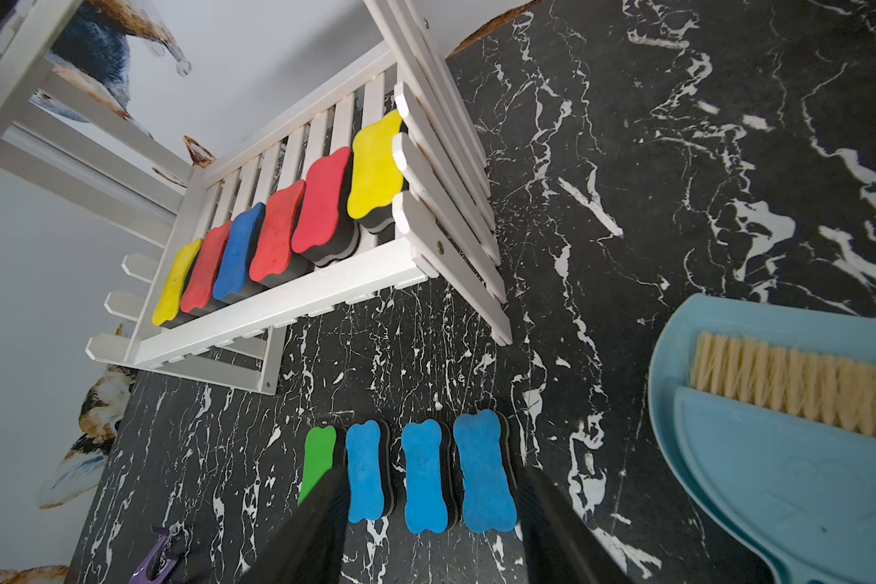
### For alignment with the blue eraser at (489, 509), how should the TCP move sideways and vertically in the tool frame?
For the TCP to aim directly at the blue eraser at (489, 509), the required in-plane correction is 36 millimetres right and 129 millimetres down.

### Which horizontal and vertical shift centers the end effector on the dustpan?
You point straight at the dustpan after moving 181 millimetres right and 60 millimetres down.

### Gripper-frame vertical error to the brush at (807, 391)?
The gripper's vertical error to the brush at (807, 391), expressed in its own frame, is 31 millimetres down.

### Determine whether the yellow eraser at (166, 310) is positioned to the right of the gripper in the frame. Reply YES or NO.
NO

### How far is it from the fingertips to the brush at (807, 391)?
The gap between the jaw tips and the brush at (807, 391) is about 212 millimetres.

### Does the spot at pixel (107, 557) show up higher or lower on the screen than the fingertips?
In the picture, the spot at pixel (107, 557) appears lower than the fingertips.

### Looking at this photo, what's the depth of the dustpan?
In this image, the depth of the dustpan is roughly 158 millimetres.

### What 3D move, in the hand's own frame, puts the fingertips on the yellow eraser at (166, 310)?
The TCP reaches the yellow eraser at (166, 310) after a tool-frame translation of 214 millimetres left, 37 millimetres down and 164 millimetres forward.

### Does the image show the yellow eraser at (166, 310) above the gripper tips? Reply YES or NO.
YES.

